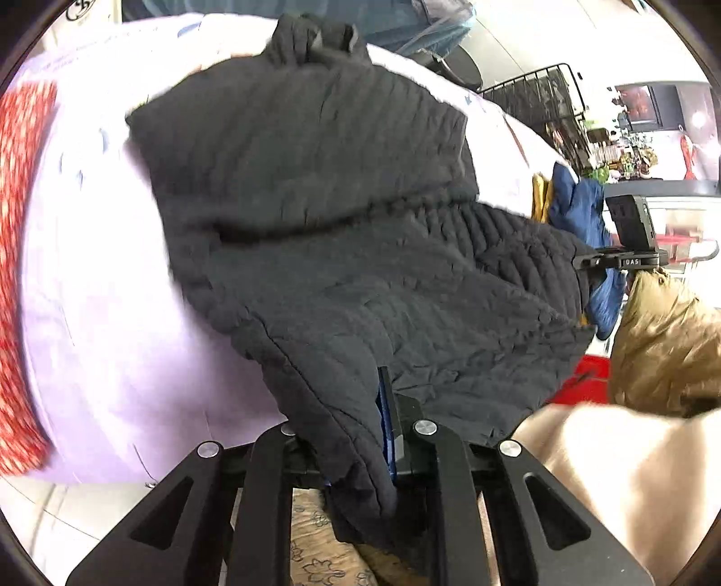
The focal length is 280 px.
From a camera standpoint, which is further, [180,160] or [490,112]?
[490,112]

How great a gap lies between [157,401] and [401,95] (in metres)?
0.455

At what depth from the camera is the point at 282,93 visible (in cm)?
19.5

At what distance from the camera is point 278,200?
240 millimetres

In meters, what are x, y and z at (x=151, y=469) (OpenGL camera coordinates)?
(-0.249, -0.199, -0.212)

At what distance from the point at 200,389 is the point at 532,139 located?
980mm

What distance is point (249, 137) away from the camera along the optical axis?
0.203 metres

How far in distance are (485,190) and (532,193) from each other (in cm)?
25.0

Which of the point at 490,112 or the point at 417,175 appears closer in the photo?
the point at 417,175

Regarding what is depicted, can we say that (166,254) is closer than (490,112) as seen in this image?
Yes

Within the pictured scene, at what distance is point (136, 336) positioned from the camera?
214 mm

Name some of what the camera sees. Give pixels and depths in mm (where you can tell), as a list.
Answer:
- large black quilted jacket (325,217): 267 mm
- lilac bed sheet (99,343)

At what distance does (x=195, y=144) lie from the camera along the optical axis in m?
0.184

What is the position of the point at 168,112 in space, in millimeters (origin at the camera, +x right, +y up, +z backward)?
(-173, 172, -158)

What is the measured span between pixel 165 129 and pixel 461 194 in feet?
1.297

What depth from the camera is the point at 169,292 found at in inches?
9.16

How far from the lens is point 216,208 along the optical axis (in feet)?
0.723

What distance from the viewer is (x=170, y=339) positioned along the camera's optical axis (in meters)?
0.235
